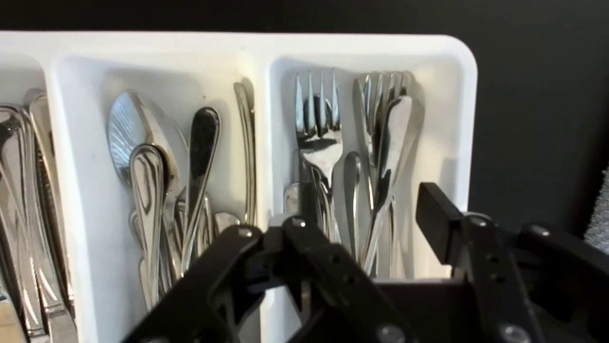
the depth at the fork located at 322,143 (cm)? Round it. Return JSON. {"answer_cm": 19}
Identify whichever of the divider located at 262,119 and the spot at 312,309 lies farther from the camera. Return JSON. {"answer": "divider located at 262,119"}
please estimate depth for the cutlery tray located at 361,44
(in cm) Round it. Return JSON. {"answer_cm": 16}
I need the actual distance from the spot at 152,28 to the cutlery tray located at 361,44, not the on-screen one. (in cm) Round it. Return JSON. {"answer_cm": 12}
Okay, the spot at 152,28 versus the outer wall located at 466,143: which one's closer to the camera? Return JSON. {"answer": "outer wall located at 466,143"}
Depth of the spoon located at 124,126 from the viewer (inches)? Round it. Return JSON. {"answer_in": 7}
